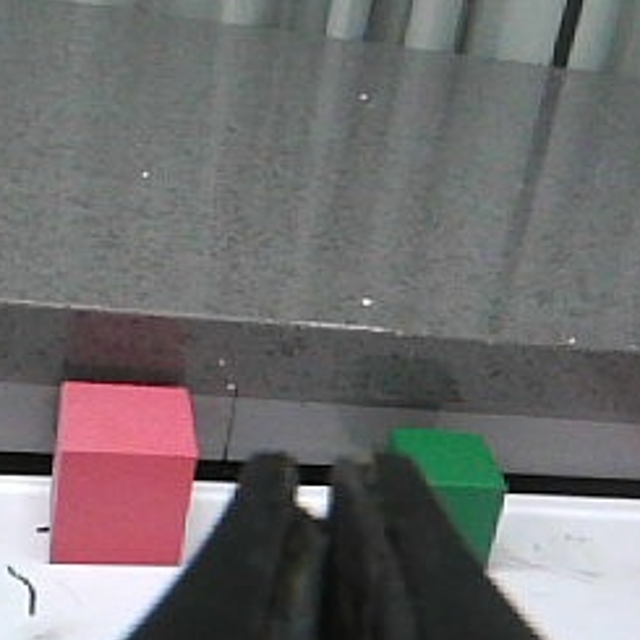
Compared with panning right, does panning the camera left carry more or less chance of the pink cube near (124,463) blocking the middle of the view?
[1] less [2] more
2
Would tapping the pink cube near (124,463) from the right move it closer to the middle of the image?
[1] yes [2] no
2
